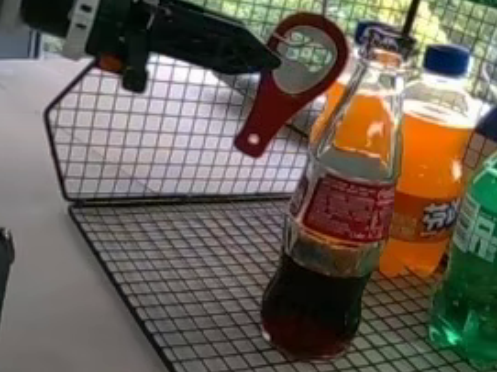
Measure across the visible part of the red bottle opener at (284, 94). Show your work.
Actual size ≈ 9.0 cm
Edges: (254, 156), (324, 17)
Apparent size = √((324 − 254)² + (156 − 17)²) = 156 px
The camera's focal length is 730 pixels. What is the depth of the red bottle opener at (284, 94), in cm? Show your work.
Distance from the camera = focal length × actual size / apparent size = 730 × 9.0 / 156 = 42.1 cm
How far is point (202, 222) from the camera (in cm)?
50.4
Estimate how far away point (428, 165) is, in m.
0.45
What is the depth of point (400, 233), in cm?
46.8
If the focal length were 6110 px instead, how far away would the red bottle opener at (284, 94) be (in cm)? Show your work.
Distance from the camera = focal length × actual size / apparent size = 6110 × 9.0 / 156 = 352.5 cm
